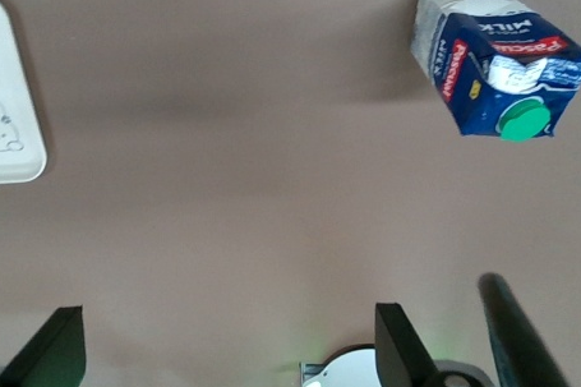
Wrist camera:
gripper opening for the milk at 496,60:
4.0 inches
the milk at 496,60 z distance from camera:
12.3 inches
